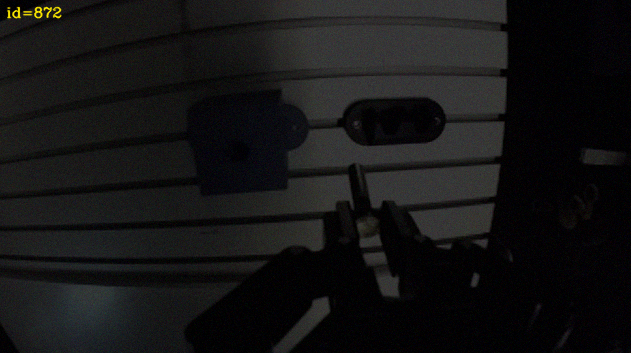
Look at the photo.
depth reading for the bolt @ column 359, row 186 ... 7.5 inches
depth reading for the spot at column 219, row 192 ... 11.7 inches
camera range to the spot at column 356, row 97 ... 13.3 inches
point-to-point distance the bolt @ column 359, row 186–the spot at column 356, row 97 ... 6.7 inches
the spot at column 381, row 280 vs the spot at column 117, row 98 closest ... The spot at column 117, row 98
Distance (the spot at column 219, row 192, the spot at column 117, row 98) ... 6.4 inches
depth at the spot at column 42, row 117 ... 13.1 inches
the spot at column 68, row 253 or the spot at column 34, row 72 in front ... The spot at column 34, row 72
